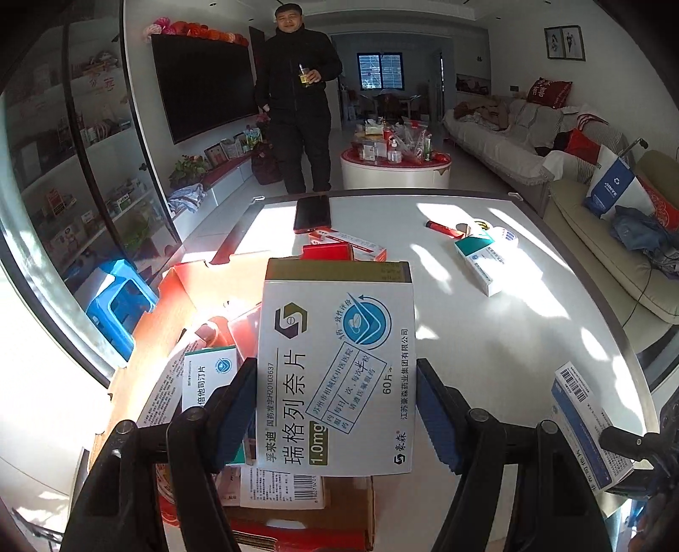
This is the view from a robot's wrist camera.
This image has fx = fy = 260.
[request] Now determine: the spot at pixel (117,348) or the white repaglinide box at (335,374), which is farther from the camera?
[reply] spot at pixel (117,348)
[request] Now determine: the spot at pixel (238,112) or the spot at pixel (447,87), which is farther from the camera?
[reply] spot at pixel (447,87)
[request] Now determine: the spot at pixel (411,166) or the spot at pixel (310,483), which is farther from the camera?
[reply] spot at pixel (411,166)
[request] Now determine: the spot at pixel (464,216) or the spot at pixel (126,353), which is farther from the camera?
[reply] spot at pixel (126,353)
